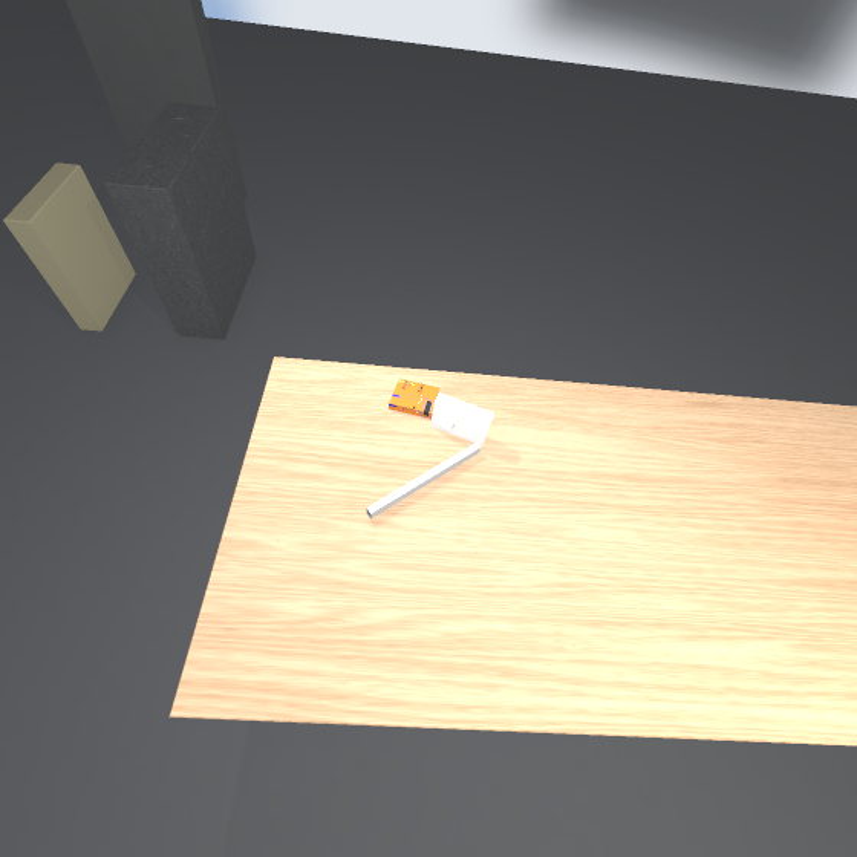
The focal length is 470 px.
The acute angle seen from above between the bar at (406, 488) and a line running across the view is 36 deg.
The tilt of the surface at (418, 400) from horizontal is 13 deg.
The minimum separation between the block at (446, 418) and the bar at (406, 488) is 1 cm.
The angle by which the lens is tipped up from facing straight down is 34 deg.
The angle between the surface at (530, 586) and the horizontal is 0 deg.
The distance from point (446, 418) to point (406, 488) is 16 cm.
